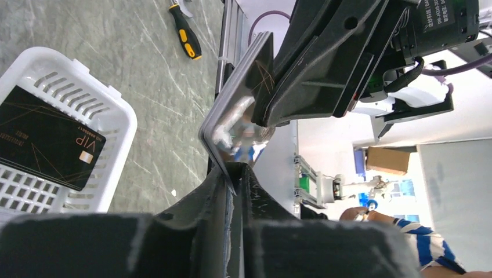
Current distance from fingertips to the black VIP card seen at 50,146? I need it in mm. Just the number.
167
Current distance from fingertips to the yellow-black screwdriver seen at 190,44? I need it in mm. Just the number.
310
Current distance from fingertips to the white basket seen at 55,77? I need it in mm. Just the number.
178
